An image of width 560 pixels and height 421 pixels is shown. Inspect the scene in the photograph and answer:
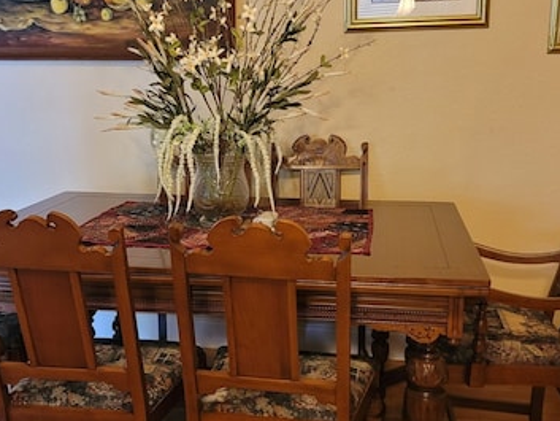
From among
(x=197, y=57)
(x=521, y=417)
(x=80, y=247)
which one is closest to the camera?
(x=80, y=247)

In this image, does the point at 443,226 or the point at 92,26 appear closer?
the point at 443,226

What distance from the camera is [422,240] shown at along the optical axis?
204 cm

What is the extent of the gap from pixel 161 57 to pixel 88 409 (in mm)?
1069

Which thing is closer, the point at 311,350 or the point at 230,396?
the point at 230,396

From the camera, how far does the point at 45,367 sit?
1.66 m

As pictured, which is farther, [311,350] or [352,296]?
[311,350]

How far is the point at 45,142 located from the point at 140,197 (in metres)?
0.65

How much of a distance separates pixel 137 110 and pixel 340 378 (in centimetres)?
178

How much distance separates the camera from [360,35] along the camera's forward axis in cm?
273

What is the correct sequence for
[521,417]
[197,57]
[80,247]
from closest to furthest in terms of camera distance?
[80,247]
[197,57]
[521,417]

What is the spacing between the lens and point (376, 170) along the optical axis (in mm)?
2842

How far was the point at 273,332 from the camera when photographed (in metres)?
1.52

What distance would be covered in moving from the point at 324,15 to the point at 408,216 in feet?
3.03

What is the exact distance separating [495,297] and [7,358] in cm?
151

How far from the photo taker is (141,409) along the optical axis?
168 cm

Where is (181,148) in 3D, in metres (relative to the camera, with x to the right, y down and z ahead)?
(-0.30, -0.18, 2.01)

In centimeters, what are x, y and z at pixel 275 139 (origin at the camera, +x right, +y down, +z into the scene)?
(-2, -29, 280)

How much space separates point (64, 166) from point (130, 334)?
1655 mm

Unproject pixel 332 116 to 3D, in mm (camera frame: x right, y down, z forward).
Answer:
(217, -388, 2812)

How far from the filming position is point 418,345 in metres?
1.80

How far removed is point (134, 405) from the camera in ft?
5.51

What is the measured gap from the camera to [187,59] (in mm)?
1981
